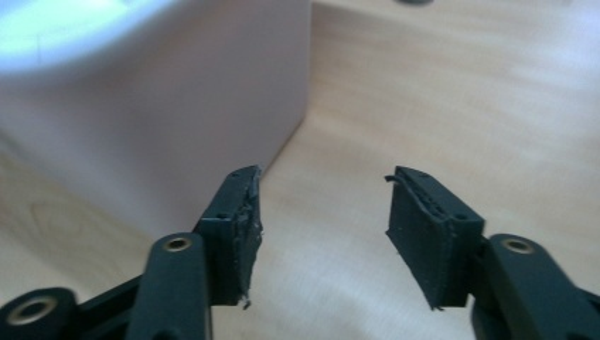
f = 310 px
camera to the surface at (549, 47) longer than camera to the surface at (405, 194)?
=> yes
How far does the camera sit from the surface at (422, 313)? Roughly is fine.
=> The surface at (422, 313) sits 6 in from the camera.
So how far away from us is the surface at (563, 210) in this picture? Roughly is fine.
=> Seen from the camera, the surface at (563, 210) lies at a depth of 7 in.
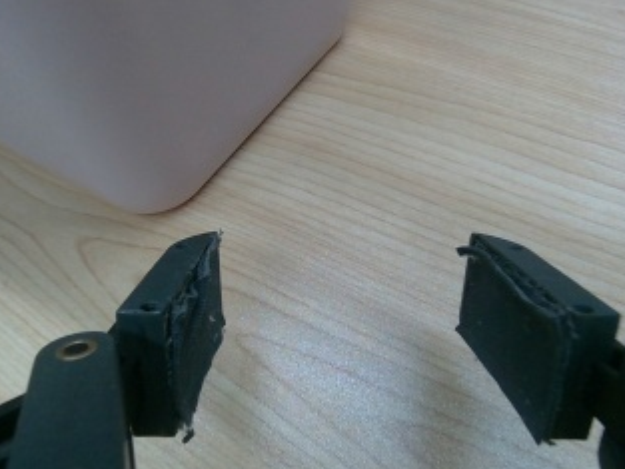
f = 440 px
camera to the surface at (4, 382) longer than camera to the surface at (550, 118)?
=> no
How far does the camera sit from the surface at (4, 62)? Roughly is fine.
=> The surface at (4, 62) sits 4 in from the camera.
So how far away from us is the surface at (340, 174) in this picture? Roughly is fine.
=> Seen from the camera, the surface at (340, 174) lies at a depth of 6 in.
